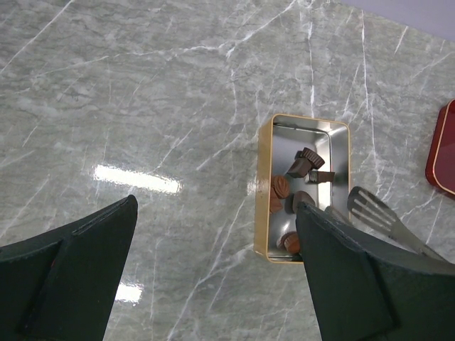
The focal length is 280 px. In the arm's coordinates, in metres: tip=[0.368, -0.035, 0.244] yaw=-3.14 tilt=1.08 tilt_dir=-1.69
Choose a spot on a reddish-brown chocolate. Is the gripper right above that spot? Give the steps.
Reddish-brown chocolate: at (280, 184)
Spot straight below the gripper: (183, 216)
Offset right in the picture ≈ 0.130 m
Offset up in the picture ≈ 0.046 m
Picture right, in the arm's axes = (cos(yaw), sin(yaw)) = (cos(-3.14), sin(-3.14)) = (-1.000, -0.002)
Picture up, in the arm's axes = (-sin(yaw), cos(yaw)) = (0.002, -1.000)
Move = offset right · picture right + offset up · picture up = 0.130 · (-1.000, -0.002) + 0.046 · (0.002, -1.000) = (-0.130, -0.046) m
Target = tip + move = (0.368, -0.035) + (-0.130, -0.046) = (0.238, -0.081) m
Distance to move = √((-0.130)² + (-0.046)²) = 0.138 m
Lined up (within 0.02 m)? 0.138 ≥ 0.02, so no
